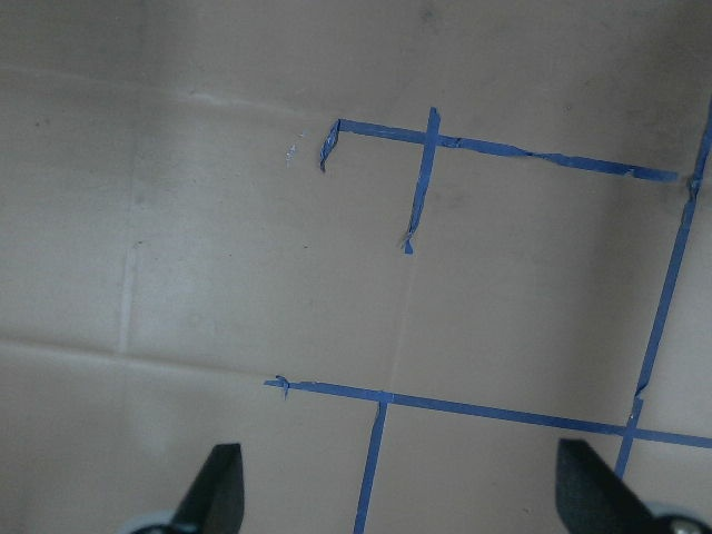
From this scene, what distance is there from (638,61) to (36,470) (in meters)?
0.670

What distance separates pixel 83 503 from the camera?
0.509 metres

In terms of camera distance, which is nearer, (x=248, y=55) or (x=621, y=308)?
(x=248, y=55)

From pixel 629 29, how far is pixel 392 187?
23.9cm

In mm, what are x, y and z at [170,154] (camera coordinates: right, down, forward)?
(-163, -98, 450)

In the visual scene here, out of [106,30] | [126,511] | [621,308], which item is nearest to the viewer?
[106,30]

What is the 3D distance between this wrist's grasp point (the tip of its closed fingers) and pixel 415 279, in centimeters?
31.7

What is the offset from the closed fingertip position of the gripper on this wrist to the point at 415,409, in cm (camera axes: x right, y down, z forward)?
(4.3, 7.9, 33.3)

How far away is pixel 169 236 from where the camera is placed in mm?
463

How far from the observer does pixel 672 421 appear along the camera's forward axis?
49.6 centimetres

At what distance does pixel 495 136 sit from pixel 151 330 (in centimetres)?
35.6

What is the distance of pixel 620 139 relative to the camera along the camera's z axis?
450 mm

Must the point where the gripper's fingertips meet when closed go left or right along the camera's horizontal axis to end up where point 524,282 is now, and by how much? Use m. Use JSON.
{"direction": "right", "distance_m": 0.140}

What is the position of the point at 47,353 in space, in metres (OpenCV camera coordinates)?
(-0.290, 0.081, 0.481)

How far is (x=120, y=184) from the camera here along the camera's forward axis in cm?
45.4

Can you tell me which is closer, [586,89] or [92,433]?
[586,89]

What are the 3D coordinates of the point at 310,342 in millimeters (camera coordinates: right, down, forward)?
(-44, 70, 481)

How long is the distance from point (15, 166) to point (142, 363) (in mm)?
207

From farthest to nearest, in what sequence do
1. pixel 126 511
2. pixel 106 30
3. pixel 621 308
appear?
1. pixel 126 511
2. pixel 621 308
3. pixel 106 30

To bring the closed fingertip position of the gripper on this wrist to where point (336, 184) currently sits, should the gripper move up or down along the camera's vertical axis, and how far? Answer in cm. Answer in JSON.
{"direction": "up", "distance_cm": 13.1}

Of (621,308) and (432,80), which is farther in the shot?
(621,308)

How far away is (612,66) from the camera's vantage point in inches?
17.32

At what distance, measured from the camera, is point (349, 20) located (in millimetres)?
432

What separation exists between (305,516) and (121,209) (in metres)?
0.341

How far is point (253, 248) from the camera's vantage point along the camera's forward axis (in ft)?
1.526

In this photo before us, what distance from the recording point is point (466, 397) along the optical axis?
0.491 meters

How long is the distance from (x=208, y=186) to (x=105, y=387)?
0.216 meters
